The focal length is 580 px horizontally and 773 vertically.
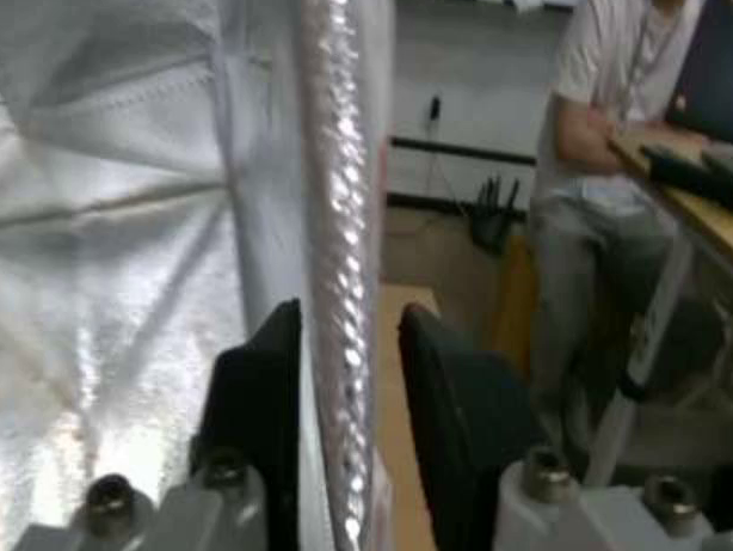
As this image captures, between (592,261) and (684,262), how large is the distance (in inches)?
18.66

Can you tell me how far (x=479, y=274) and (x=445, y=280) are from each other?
196 mm

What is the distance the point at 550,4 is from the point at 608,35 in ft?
3.062

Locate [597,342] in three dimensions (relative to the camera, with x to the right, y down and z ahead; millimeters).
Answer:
(642, 145, 1693)

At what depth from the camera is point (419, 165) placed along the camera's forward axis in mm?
2859

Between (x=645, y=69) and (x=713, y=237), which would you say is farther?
(x=645, y=69)

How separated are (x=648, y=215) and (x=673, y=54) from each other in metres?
0.318

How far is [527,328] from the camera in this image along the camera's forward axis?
183.0 centimetres

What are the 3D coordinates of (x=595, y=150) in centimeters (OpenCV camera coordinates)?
(60.1, -24.7, 162.7)

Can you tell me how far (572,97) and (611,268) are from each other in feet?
1.193

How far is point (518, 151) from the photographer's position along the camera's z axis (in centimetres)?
291.8

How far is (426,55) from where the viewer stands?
2.690 m

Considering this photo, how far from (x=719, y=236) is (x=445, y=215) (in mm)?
2031

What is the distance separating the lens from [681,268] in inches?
45.26

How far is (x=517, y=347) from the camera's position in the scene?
1866mm

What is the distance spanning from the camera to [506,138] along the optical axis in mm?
2889

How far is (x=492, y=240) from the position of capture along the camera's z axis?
111.51 inches

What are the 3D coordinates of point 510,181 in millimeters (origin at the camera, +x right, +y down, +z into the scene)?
(688, -338, 2931)

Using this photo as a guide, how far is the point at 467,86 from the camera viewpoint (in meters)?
2.767
